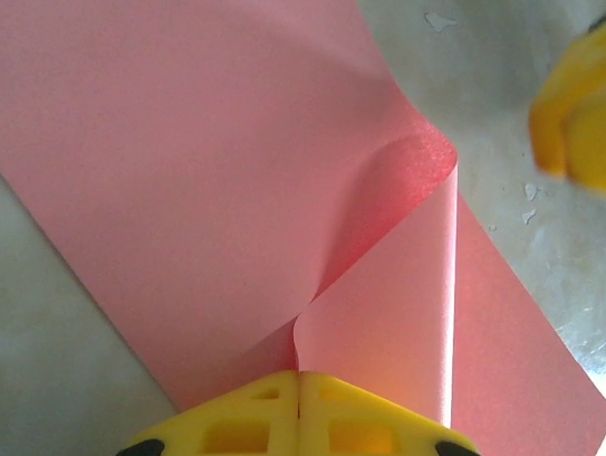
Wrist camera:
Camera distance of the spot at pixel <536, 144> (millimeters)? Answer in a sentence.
It's 94 mm away.

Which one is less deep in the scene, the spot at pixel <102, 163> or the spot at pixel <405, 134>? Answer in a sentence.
It's the spot at pixel <102, 163>.

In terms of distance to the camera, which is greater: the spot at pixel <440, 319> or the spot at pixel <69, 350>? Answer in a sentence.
The spot at pixel <440, 319> sits farther back.

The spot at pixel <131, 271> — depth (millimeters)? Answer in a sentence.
The depth is 80 mm.

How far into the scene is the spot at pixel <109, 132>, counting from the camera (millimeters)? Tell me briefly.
Looks like 80 mm.

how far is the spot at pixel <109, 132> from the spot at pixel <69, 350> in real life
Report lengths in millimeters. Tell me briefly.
roughly 39 mm

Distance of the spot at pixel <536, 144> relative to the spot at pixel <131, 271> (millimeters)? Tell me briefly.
Looks like 86 mm.

